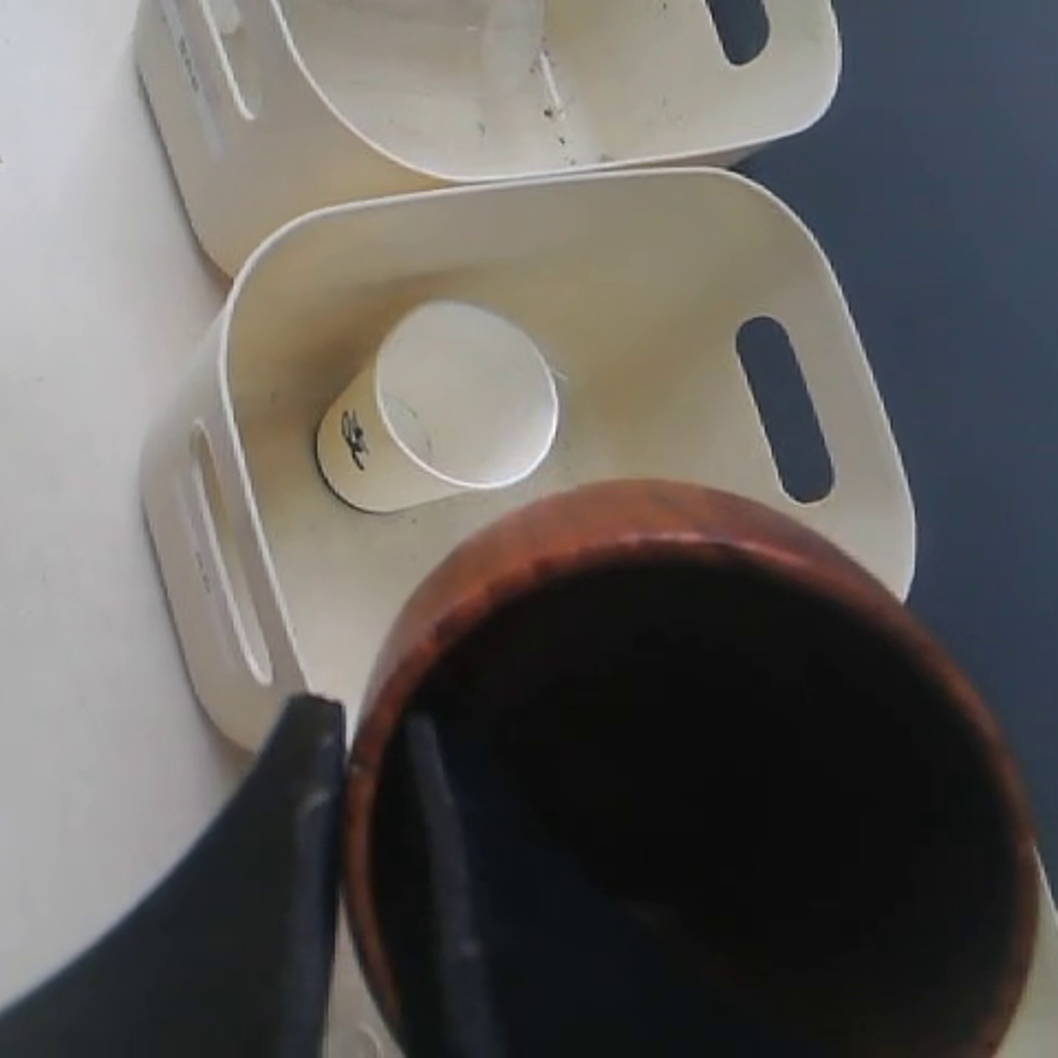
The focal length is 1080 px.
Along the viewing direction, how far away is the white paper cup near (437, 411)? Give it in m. 0.457 meters.
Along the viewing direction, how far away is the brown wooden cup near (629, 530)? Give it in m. 0.105 meters.
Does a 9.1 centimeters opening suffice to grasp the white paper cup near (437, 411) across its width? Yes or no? yes
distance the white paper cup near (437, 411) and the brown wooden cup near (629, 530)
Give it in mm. Somewhere around 354 millimeters.
